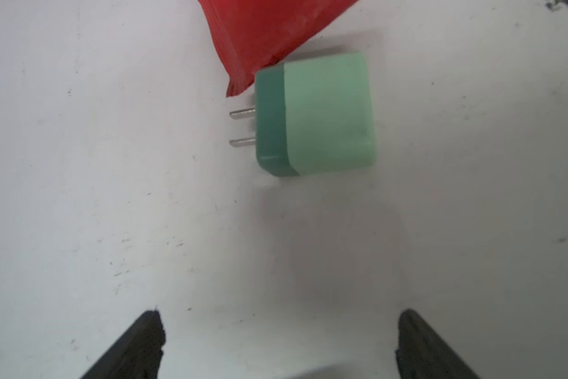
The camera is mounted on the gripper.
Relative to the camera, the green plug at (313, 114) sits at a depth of 11.7 cm.
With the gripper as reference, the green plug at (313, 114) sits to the right.
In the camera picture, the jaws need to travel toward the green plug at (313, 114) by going up.
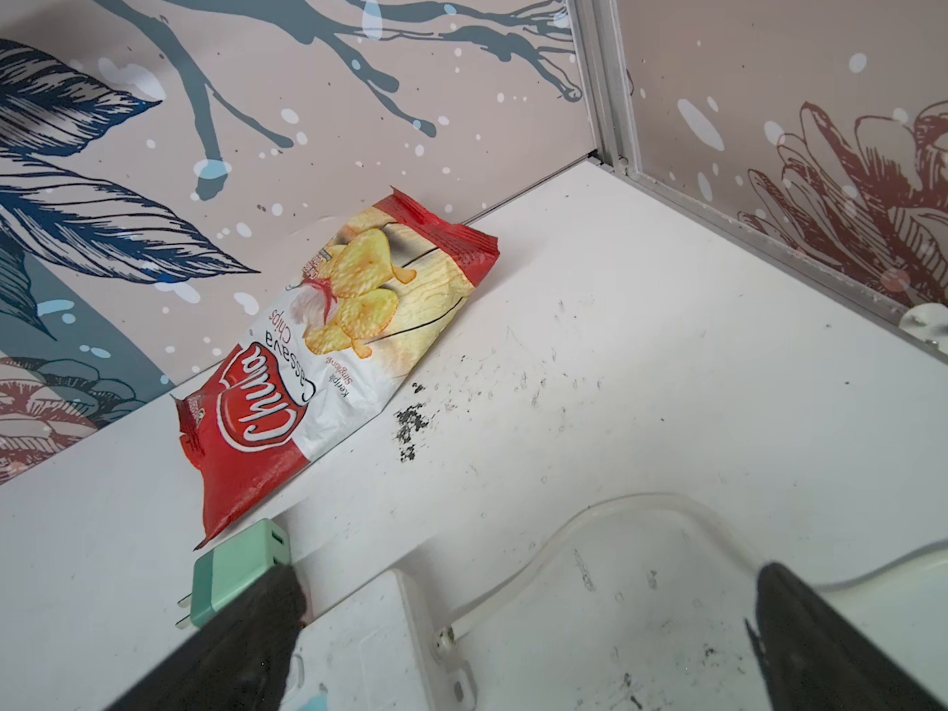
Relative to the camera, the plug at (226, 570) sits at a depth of 26.4 cm.
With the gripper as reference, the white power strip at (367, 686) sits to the left.
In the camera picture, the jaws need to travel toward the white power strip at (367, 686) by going down.
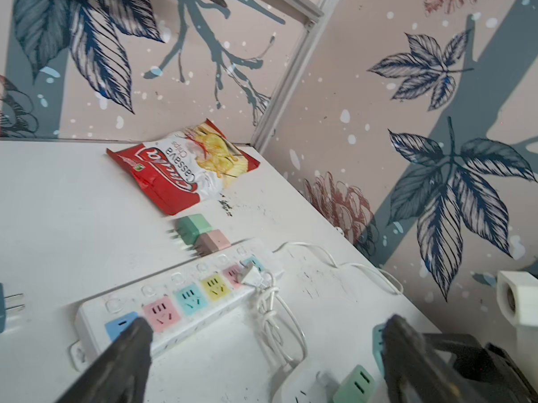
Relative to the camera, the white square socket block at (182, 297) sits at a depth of 38.0 cm.
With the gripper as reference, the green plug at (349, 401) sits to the right.
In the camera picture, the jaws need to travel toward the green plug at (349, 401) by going down.
